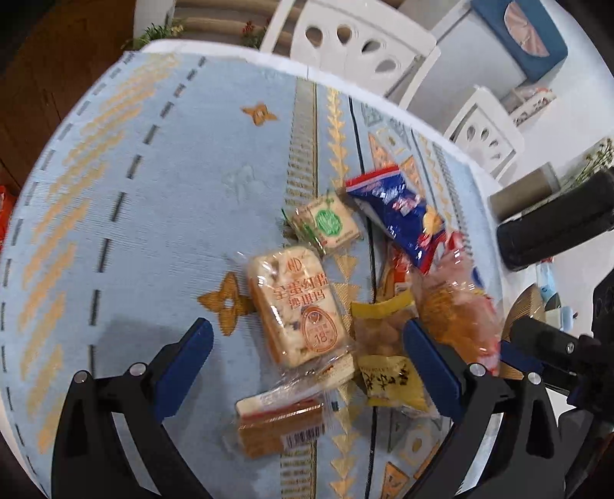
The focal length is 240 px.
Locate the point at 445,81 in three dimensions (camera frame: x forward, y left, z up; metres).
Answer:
(0.392, -0.343, 0.427)

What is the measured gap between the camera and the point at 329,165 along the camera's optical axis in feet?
0.779

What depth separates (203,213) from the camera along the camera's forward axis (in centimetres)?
16.9

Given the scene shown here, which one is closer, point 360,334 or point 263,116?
point 360,334

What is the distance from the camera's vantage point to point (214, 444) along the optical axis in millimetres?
117

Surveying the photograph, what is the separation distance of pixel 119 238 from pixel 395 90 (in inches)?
23.51

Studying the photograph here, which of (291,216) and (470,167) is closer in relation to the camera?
(291,216)

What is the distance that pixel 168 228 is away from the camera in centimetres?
15.4

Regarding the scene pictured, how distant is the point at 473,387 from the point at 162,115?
30.3cm

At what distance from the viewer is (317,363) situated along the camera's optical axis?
166 millimetres

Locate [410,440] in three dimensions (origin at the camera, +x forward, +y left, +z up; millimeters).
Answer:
(174, -110, -196)

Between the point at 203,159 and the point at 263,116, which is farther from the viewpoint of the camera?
the point at 263,116

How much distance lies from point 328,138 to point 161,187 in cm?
18.8

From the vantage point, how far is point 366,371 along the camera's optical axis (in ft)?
0.517

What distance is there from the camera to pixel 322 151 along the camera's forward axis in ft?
0.789

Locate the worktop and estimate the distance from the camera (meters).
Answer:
[161, 161], 0.166 meters

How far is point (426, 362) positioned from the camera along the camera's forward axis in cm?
8.4

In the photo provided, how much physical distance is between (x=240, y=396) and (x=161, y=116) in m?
0.262
